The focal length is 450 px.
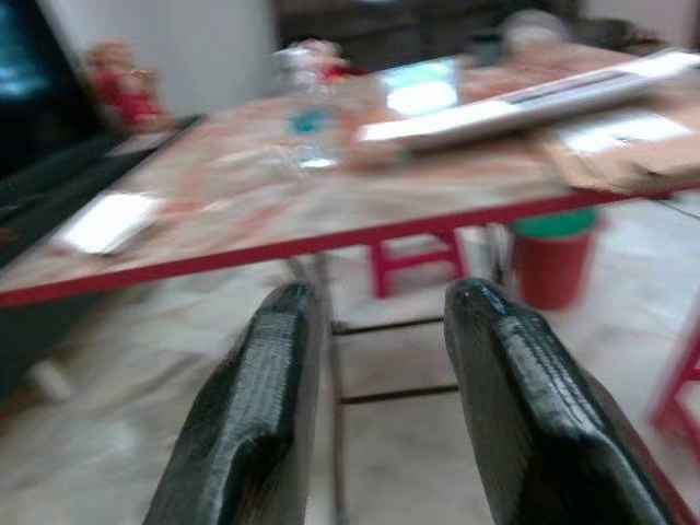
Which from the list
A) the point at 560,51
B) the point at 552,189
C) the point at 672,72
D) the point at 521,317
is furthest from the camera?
the point at 560,51

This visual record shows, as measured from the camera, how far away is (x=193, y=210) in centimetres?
51.9

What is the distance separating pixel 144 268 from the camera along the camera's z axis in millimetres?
413

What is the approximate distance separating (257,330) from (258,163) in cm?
58.8

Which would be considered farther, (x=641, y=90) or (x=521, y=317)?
(x=641, y=90)

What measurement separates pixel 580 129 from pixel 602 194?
0.460 feet

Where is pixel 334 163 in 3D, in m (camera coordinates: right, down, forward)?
(-0.023, -0.124, 0.551)

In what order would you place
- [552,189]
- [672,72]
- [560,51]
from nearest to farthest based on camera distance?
[552,189] < [672,72] < [560,51]

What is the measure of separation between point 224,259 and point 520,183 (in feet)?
0.910

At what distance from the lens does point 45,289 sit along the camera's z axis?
1.397 feet

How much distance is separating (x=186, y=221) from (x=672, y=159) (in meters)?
0.468

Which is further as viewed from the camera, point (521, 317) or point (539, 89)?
point (539, 89)

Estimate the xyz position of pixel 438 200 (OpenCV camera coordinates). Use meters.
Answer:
(0.078, -0.057, 0.402)

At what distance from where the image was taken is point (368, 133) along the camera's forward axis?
1.694ft

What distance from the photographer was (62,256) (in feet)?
1.570

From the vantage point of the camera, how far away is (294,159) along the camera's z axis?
59.8 centimetres

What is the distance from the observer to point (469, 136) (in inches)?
19.01

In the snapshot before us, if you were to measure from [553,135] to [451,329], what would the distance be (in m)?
0.448

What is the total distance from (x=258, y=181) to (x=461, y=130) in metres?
0.254

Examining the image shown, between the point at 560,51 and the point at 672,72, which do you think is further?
the point at 560,51

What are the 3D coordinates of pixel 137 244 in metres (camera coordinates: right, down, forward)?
(-0.226, -0.019, 0.462)

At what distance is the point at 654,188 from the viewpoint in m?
0.347

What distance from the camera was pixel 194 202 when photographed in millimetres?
541
